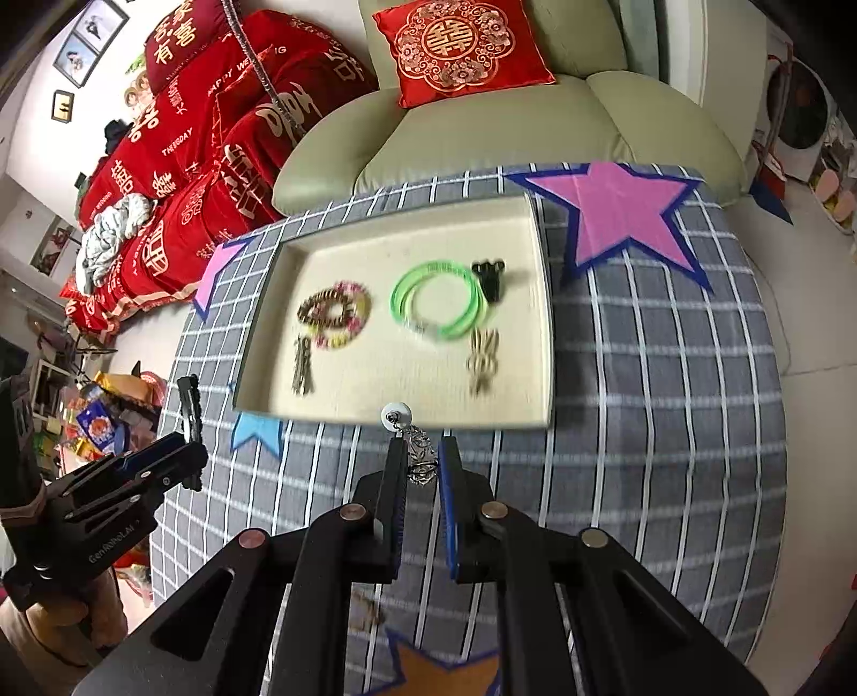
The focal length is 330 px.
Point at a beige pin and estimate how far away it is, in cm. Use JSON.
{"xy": [482, 359], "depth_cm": 25.7}
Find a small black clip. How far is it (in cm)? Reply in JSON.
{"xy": [489, 276], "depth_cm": 25.9}
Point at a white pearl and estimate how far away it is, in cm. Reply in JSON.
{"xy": [398, 415], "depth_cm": 13.4}
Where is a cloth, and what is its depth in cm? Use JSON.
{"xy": [670, 407], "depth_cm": 19.6}
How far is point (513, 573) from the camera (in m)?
0.054
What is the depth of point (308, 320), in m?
0.325
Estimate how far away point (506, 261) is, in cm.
28.2
